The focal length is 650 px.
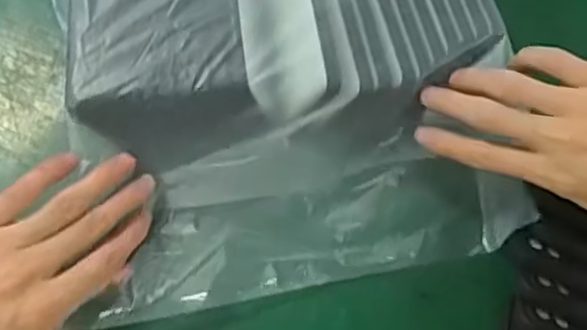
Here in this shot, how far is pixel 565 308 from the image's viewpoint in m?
0.431

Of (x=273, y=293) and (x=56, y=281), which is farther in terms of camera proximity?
(x=273, y=293)

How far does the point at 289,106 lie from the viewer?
17.67 inches

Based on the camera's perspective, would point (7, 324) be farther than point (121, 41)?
No

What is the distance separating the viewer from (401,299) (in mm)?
474

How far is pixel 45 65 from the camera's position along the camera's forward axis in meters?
0.512

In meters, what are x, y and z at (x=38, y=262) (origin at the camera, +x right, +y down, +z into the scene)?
(-0.153, 0.057, 0.398)

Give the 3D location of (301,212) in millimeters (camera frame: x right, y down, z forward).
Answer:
(5, 32, 470)

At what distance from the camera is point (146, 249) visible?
1.490 ft

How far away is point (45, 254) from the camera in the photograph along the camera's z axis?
40.1 centimetres

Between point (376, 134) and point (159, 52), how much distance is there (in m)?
0.161

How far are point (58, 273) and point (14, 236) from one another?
35 millimetres

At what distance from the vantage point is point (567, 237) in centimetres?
43.4

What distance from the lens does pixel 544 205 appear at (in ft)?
1.426

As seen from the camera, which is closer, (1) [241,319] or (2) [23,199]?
(2) [23,199]

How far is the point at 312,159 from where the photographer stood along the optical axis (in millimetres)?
465

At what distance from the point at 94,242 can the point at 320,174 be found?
16.0cm

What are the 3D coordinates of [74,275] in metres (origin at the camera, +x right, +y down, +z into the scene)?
(-0.136, 0.067, 0.412)

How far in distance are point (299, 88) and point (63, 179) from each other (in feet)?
0.550

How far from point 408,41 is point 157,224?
0.719 ft

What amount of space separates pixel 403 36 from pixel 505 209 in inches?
5.46
